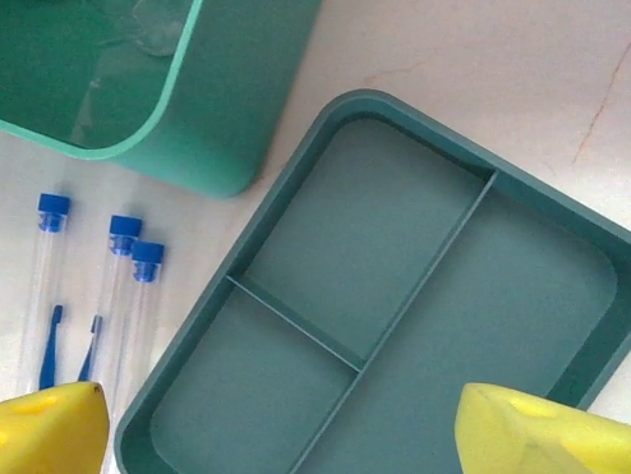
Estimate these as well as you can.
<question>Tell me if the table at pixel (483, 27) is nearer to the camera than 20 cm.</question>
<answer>no</answer>
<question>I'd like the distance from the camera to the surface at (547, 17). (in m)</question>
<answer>about 0.241 m</answer>
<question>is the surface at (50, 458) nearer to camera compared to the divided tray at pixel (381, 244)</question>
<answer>yes</answer>
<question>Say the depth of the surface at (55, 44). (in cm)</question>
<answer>about 27.9 cm</answer>
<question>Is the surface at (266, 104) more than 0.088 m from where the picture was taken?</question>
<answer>yes</answer>
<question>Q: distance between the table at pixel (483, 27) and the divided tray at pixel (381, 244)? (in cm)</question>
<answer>about 11.5 cm</answer>
